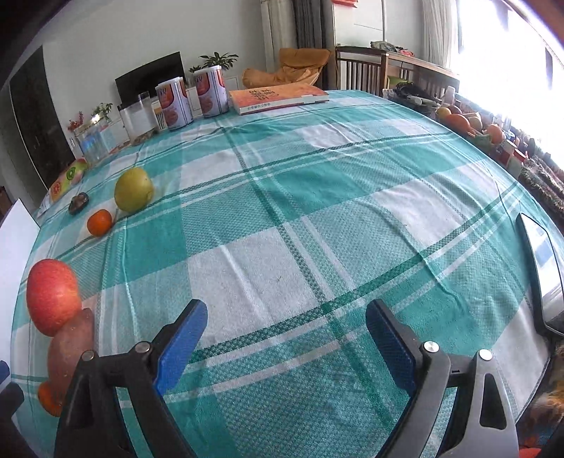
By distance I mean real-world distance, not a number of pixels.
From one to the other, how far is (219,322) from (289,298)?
4.7 centimetres

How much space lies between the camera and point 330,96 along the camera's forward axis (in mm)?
455

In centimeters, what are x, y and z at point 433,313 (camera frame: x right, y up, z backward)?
(9.7, -4.6, -11.3)

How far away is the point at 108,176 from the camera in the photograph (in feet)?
0.977

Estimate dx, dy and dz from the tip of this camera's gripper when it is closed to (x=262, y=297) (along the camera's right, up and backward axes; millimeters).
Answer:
(-16, 2, -6)

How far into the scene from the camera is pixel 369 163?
0.746ft

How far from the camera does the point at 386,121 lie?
329 mm

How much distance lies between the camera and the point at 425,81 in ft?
5.980

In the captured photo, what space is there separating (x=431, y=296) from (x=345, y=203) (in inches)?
4.21

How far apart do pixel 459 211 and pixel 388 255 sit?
114mm

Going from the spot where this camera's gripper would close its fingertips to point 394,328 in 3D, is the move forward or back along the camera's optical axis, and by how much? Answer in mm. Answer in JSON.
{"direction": "back", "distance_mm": 50}

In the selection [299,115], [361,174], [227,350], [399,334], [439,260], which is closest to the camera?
[399,334]

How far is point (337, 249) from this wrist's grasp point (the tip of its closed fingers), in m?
0.054

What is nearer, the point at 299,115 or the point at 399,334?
the point at 399,334

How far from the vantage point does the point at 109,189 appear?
0.262m

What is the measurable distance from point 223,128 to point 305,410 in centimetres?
40.3

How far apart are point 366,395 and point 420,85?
3.380 metres

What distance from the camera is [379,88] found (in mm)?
1411

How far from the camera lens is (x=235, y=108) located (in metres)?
0.398

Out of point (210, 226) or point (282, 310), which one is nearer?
point (282, 310)

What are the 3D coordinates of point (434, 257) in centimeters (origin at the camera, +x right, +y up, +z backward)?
(11.6, -1.1, -14.0)

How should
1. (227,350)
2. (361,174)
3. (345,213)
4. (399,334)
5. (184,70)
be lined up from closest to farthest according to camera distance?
(399,334), (227,350), (345,213), (361,174), (184,70)

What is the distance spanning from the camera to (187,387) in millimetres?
96

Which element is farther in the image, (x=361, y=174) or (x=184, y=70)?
(x=184, y=70)

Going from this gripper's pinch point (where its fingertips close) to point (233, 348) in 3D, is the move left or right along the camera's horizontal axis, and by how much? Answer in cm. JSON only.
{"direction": "left", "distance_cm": 3.1}

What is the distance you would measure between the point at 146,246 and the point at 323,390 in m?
0.183

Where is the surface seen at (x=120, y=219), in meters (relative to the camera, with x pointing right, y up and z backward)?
(-0.196, 0.027, -0.201)
